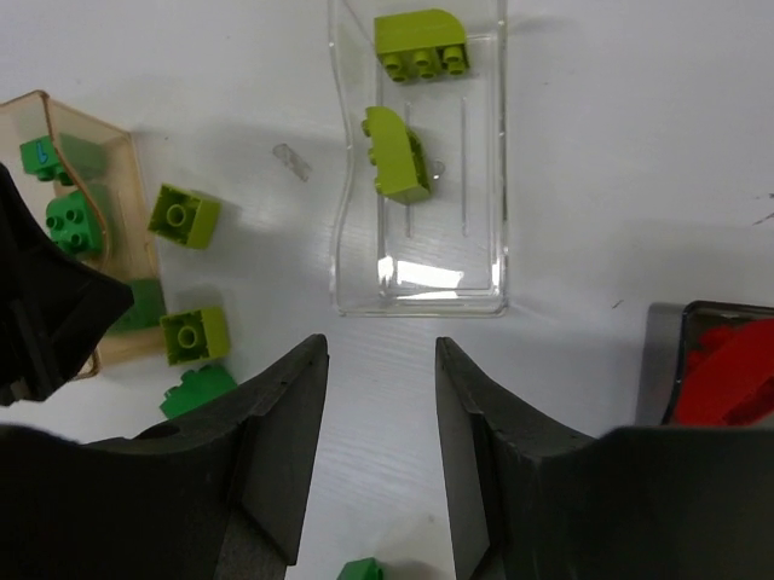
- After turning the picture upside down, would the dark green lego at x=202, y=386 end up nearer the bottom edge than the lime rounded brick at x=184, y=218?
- no
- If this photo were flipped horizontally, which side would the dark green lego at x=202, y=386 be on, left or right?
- right
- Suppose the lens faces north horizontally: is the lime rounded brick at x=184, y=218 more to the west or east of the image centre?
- west
